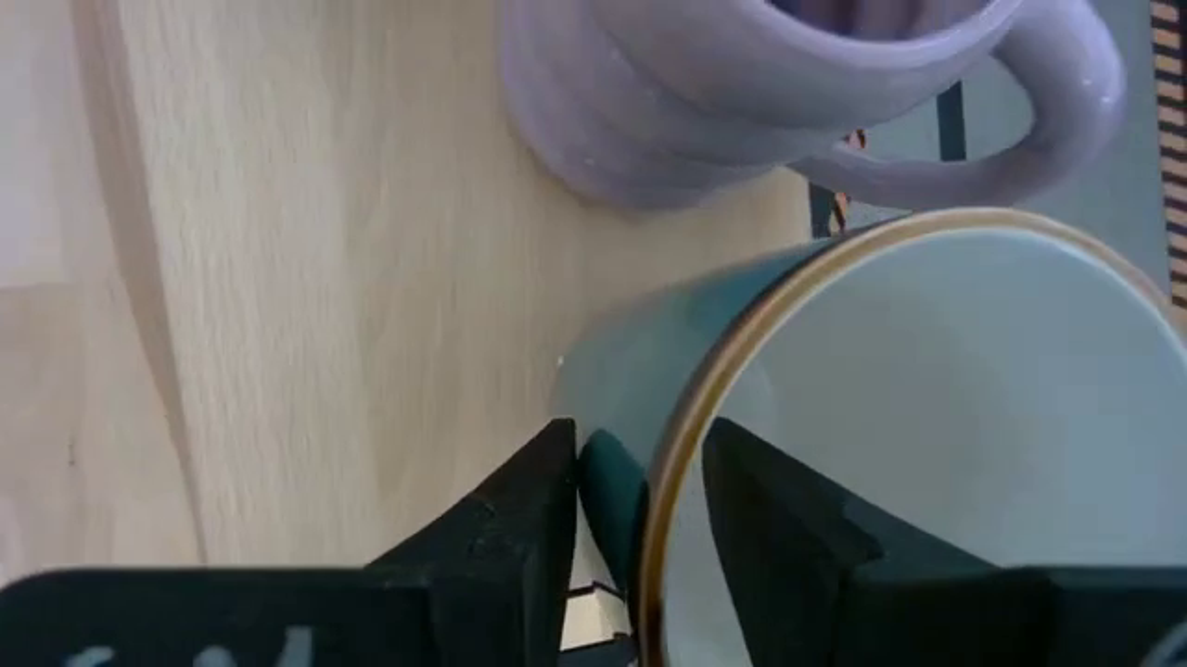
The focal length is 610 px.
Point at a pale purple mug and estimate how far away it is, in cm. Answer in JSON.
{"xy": [677, 95], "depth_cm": 9.9}
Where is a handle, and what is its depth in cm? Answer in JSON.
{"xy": [1058, 49], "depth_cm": 9.8}
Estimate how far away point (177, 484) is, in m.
0.293
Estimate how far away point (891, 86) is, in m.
0.087
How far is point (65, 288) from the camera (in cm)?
27.8
